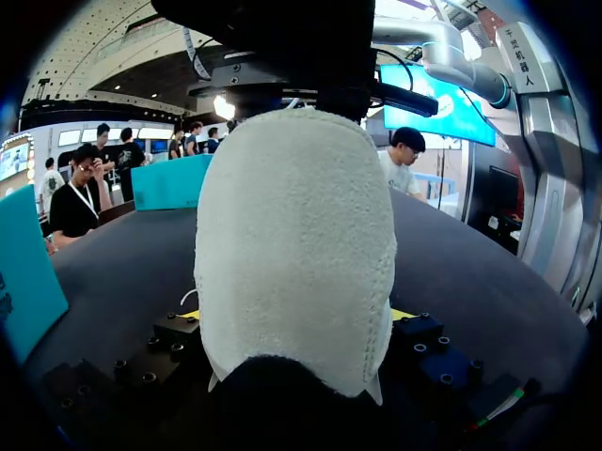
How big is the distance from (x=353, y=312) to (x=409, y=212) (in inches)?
18.47

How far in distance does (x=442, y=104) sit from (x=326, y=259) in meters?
1.861

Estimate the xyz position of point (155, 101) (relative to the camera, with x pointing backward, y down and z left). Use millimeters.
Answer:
(-4247, -4251, 4768)

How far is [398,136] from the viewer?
1112mm

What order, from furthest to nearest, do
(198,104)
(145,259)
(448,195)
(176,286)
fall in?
(198,104)
(448,195)
(145,259)
(176,286)

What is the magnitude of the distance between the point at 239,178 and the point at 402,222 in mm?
388

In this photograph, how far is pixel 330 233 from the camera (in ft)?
0.165

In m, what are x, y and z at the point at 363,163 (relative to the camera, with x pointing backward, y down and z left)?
(-0.052, -0.019, -0.018)

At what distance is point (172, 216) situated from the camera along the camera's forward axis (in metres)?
0.404

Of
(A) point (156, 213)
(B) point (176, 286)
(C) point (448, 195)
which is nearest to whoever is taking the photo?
(B) point (176, 286)

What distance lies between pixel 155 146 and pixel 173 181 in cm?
679.2

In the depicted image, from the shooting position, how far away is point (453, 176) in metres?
2.020

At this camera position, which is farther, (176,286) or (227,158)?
(176,286)

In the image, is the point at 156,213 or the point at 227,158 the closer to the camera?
the point at 227,158

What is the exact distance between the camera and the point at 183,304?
14.6 centimetres

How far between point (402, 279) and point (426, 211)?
0.373 metres

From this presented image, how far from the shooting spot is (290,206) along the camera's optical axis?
5.0 cm

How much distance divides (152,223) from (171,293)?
11.93 inches

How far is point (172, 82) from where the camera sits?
3.895m

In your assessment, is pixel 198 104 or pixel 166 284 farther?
pixel 198 104

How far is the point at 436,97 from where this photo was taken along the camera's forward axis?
1066 mm

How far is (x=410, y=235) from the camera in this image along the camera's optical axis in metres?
0.298

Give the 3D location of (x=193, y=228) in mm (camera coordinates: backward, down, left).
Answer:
(-329, -2, 194)
